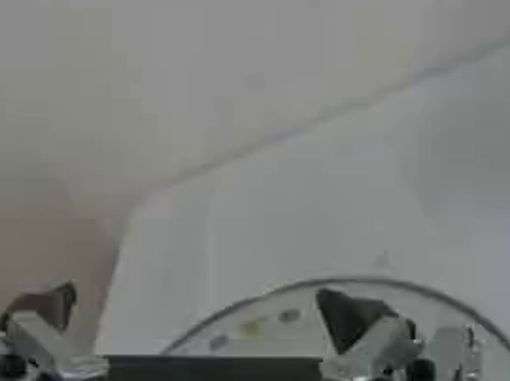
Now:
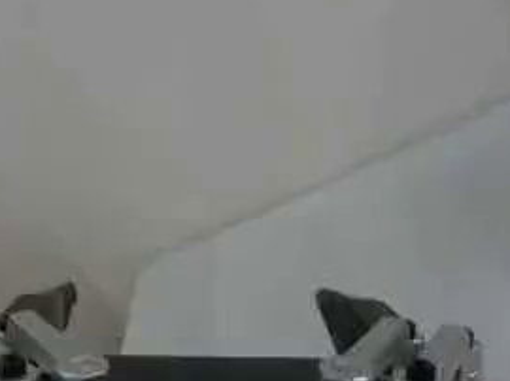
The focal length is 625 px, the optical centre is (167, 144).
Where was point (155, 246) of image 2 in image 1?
[150, 179]
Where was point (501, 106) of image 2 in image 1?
[495, 49]
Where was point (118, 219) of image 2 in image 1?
[114, 152]
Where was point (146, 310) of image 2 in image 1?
[138, 237]
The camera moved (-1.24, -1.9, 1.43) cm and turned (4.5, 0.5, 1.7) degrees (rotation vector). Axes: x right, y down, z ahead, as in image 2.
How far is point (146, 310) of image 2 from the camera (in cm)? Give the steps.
Same point in image 1: (138, 237)
Lens distortion: small
Without the rotation = (138, 237) rotated by (-4.5, -0.5, -1.7) degrees = (136, 289)
Disparity in y = 289 - 310 = -21 px
Pixels from centre = 289 - 144 = 145 px
Depth = (focal length * move down - pixels from centre * move ahead) / disparity = (625 * (-1.9) - 145 * 1.43) / (-21) = (-1187.5 - 207.35) / (-21) = -1394.85 / (-21) = 66.4 cm
